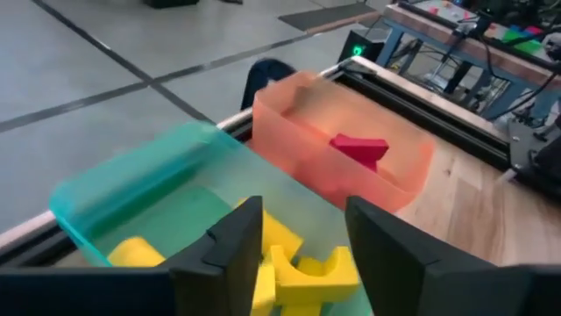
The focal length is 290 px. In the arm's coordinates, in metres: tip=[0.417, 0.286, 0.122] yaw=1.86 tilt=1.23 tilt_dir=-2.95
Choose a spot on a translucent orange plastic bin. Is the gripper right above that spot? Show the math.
Translucent orange plastic bin: at (351, 171)
Going straight down, the gripper lands: below the image
Gap right in the image ≈ 0.074 m
Gap up in the image ≈ 0.123 m
Image right, in the arm's axes = (cos(yaw), sin(yaw)) = (cos(1.86), sin(1.86)) = (-0.285, 0.958)
Image up, in the arm's axes = (-sin(yaw), cos(yaw)) = (-0.958, -0.285)
Move = gap right * image right + gap up * image up = 0.074 * (-0.285, 0.958) + 0.123 * (-0.958, -0.285) = (-0.139, 0.036) m
Goal = tip + move = (0.417, 0.286) + (-0.139, 0.036) = (0.278, 0.322) m
Length of the move = sqrt((-0.139)^2 + 0.036^2) = 0.144 m
Lined up (within 0.02 m)? 0.144 >= 0.02, so no
